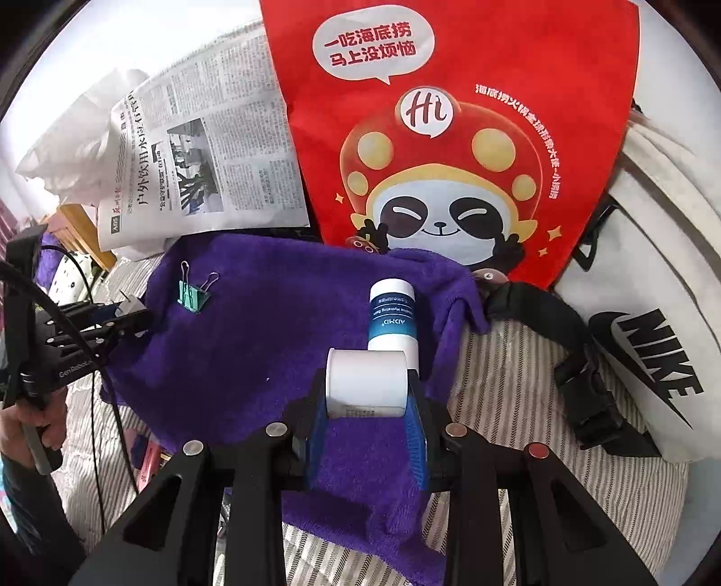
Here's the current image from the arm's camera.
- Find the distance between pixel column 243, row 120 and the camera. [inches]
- I'd say 6.7 in.
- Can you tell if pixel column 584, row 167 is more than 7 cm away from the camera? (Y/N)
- Y.
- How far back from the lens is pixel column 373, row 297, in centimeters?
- About 21.1 cm.
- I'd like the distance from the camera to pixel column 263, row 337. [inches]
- I'd say 9.1 in.
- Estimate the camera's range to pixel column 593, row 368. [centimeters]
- I'd estimate 14.6 cm.
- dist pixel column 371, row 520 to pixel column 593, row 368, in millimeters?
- Best guess: 181 mm.
